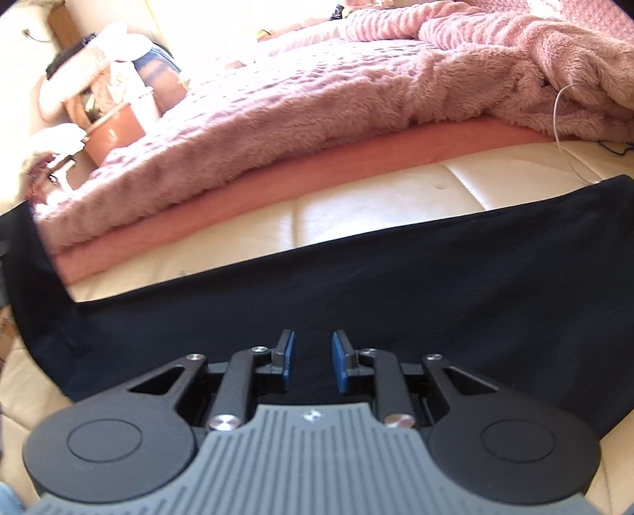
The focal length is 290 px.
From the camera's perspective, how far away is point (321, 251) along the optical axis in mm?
258

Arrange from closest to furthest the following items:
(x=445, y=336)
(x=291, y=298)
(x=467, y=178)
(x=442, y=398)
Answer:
(x=442, y=398)
(x=445, y=336)
(x=291, y=298)
(x=467, y=178)

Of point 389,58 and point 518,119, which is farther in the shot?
point 389,58

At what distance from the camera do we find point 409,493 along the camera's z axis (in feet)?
0.12

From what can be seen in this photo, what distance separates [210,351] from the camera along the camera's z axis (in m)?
0.23

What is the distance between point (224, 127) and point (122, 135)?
1.75 m

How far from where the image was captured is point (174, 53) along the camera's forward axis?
5.401 feet

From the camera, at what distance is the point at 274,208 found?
0.38m

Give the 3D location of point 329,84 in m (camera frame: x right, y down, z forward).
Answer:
(0.027, -0.285, 0.400)

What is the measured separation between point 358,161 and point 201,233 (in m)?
0.24

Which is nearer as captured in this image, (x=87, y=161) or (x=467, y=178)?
(x=467, y=178)

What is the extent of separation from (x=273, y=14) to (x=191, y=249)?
7.759 feet

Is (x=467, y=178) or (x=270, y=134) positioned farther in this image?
(x=270, y=134)

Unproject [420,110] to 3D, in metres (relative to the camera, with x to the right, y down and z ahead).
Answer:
(0.159, -0.231, 0.374)

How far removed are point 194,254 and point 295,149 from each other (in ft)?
0.68

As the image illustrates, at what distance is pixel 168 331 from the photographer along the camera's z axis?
26.2cm

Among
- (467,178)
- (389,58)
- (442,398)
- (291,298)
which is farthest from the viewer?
(389,58)

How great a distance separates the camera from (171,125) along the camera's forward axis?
3.105 ft

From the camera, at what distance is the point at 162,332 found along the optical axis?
0.26m

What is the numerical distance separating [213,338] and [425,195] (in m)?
0.26

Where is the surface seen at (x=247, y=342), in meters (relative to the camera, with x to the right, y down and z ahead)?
(-0.053, 0.061, 0.230)

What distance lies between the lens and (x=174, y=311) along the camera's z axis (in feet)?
0.90

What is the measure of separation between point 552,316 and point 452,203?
15.7 centimetres
